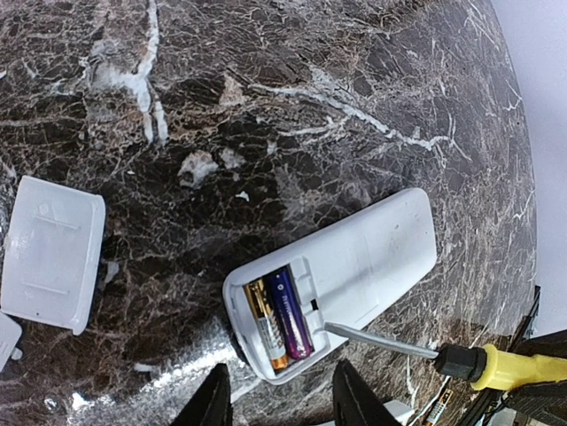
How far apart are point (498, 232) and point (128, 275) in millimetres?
369

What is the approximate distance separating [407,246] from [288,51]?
0.120 metres

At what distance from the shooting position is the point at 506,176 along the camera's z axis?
0.314 metres

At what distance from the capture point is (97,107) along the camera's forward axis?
9.4cm

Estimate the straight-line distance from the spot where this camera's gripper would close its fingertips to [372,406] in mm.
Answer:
37

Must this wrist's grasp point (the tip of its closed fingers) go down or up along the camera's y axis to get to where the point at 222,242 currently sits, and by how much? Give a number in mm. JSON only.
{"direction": "up", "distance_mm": 43}

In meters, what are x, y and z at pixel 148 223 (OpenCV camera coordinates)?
(-0.047, 0.003, 0.105)

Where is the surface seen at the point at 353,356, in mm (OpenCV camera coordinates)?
(46, 83, 161)

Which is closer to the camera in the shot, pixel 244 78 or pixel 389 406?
pixel 244 78

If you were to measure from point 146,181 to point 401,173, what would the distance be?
0.150m

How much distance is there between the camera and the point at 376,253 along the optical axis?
5.54 inches

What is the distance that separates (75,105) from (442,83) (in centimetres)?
26.6

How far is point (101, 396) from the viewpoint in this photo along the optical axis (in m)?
0.092

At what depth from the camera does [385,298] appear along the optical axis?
0.146 metres

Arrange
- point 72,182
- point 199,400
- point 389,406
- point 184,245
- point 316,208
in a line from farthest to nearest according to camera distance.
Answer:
point 389,406, point 316,208, point 184,245, point 72,182, point 199,400

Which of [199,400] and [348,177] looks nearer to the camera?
[199,400]

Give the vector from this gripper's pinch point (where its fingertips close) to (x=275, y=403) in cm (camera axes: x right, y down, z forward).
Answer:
(-0.2, 4.1, 4.1)

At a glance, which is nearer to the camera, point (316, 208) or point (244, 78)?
point (244, 78)

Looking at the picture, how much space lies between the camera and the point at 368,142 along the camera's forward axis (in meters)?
0.166

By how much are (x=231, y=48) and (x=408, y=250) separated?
0.447 ft

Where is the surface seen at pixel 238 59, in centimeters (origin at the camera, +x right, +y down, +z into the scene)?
(-1.7, -6.9, 12.4)

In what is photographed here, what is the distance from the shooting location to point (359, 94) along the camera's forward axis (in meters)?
0.163

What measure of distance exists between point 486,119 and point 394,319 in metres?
0.263

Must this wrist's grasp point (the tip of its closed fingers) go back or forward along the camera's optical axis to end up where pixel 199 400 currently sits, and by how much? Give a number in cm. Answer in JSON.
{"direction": "back", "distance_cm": 2.5}

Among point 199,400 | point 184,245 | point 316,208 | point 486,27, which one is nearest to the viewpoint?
point 199,400

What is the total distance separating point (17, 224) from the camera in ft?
0.253

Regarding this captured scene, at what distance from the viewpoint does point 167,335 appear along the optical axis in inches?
4.24
